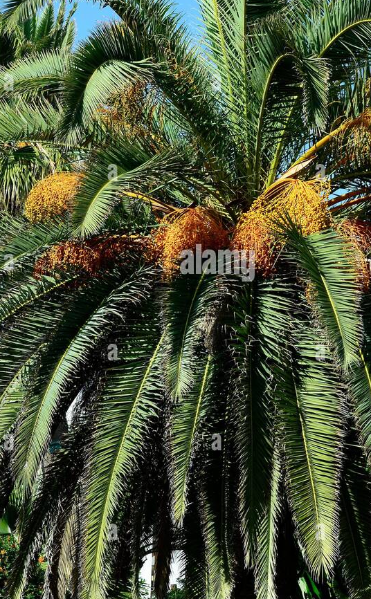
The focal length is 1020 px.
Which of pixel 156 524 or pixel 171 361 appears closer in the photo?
pixel 171 361

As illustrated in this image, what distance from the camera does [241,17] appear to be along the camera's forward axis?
932 cm

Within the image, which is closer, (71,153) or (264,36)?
(264,36)

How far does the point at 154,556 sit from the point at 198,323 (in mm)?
3662

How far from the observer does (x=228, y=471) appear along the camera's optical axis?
29.9ft

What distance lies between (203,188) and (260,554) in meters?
3.51

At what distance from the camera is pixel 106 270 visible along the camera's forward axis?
9.52 m

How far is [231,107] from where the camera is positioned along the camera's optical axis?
31.9ft

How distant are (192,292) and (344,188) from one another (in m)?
2.13

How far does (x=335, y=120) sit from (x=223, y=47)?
1297mm

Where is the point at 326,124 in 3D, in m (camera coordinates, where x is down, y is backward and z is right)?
(-1.57, -9.07, 1.26)

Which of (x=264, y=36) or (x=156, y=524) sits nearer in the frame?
(x=264, y=36)

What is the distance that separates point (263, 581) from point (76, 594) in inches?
81.2

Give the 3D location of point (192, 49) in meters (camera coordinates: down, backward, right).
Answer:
(-2.38, -9.64, 0.07)

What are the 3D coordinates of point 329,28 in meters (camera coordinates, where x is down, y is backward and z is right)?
(-2.42, -9.01, 1.28)

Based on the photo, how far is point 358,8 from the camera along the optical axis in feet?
28.9

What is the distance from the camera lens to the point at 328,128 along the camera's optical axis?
954cm

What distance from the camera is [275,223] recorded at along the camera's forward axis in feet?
28.8

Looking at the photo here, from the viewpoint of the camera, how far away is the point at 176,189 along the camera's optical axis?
991 centimetres

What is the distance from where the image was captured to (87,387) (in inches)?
392

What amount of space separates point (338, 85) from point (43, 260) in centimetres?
327
